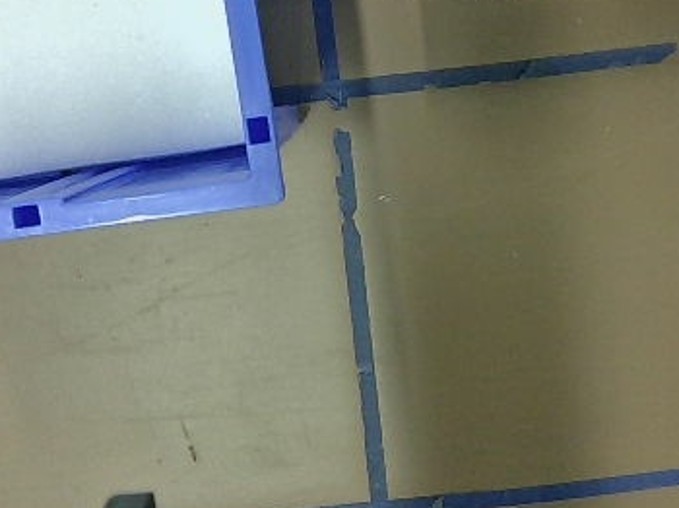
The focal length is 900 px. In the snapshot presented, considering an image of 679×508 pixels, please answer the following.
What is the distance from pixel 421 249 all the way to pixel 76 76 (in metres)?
0.199

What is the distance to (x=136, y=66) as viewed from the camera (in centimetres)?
44.5

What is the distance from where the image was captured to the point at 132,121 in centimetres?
45.0

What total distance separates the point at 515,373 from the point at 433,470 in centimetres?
7.1

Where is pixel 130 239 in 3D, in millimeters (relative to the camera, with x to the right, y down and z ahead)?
(-113, -8, 488)

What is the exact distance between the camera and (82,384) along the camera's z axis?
19.96 inches

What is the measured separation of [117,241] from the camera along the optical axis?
1.603 feet

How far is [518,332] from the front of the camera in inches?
19.30

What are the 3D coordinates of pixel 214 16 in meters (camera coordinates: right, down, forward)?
(-0.062, -0.118, 0.439)

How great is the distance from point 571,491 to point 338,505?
0.130 metres

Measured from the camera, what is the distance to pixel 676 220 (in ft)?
1.555

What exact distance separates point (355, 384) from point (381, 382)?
0.014 metres

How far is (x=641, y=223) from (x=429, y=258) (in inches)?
4.49

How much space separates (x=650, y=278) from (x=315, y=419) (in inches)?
7.81

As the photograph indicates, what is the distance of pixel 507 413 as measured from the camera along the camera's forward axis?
0.500 meters

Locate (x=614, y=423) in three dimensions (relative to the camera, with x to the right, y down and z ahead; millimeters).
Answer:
(151, 93, 499)

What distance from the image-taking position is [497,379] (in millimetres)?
496

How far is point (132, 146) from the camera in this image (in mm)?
452
